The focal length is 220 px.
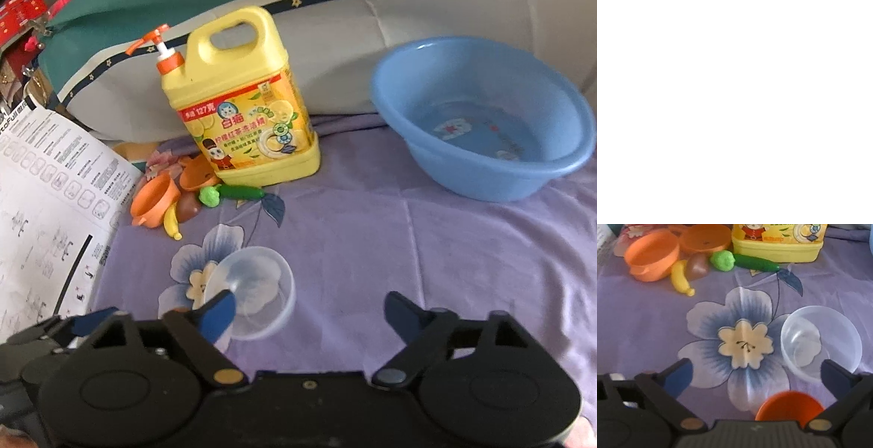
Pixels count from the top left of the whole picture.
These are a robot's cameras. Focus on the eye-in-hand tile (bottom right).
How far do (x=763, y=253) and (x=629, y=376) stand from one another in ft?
0.844

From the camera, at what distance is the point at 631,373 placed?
0.237m

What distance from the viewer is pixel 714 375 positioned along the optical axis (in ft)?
0.777

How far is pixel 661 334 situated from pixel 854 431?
24.9 centimetres

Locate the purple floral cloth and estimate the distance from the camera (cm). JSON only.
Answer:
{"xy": [636, 325], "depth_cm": 27.2}

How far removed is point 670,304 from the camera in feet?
0.952

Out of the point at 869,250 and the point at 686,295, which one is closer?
the point at 686,295

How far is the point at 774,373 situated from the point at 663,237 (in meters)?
0.283

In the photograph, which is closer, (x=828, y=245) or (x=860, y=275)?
(x=860, y=275)

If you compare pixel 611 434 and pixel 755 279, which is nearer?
pixel 611 434

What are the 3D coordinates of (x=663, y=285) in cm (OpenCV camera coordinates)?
(-10.9, -7.2, 30.7)

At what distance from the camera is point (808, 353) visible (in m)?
0.247

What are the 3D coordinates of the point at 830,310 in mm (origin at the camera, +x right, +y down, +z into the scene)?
(108, -28, 231)

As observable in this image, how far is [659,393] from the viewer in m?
0.083

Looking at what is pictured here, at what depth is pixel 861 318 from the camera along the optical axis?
0.271m

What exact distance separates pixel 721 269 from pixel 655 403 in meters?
0.274

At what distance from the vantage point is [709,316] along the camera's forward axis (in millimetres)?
278

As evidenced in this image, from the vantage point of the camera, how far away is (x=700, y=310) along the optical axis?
284 millimetres
